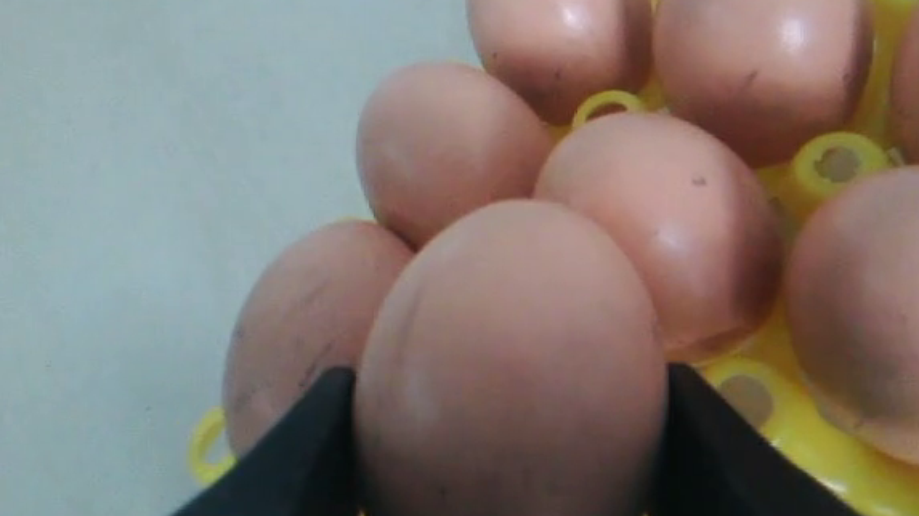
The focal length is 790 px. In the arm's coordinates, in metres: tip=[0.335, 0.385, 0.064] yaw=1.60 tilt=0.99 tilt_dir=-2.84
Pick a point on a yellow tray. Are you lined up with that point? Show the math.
Yellow tray: pixel (834, 159)
Going straight down, the gripper lands at: (507, 420)
Error right in the picture ≈ 0.056 m
Error up in the picture ≈ 0.049 m
Picture right, in the arm's axes = (cos(yaw), sin(yaw)) = (cos(1.60), sin(1.60)) = (-0.029, 1.000)
Picture up, in the arm's axes = (-sin(yaw), cos(yaw)) = (-1.000, -0.029)
Move = error right × picture right + error up × picture up = 0.056 × (-0.029, 1.000) + 0.049 × (-1.000, -0.029) = (-0.051, 0.055) m
Target = tip + move = (0.335, 0.385) + (-0.051, 0.055) = (0.284, 0.440) m
Distance to move = √((-0.051)² + 0.055²) = 0.075 m
Lined up (within 0.02 m)? 0.075 ≥ 0.02, so no
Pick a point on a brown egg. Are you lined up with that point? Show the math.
Brown egg: pixel (510, 414)
Going straight down, the gripper lands at: (507, 420)
Error right in the picture ≈ 0.011 m
Error up in the picture ≈ -0.009 m
Picture right, in the arm's axes = (cos(yaw), sin(yaw)) = (cos(1.60), sin(1.60)) = (-0.029, 1.000)
Picture up, in the arm's axes = (-sin(yaw), cos(yaw)) = (-1.000, -0.029)
Move = error right × picture right + error up × picture up = 0.011 × (-0.029, 1.000) + (-0.009) × (-1.000, -0.029) = (0.009, 0.011) m
Target = tip + move = (0.335, 0.385) + (0.009, 0.011) = (0.344, 0.396) m
Distance to move = √(0.009² + 0.011²) = 0.014 m
Lined up (within 0.02 m)? 0.014 < 0.02, so yes
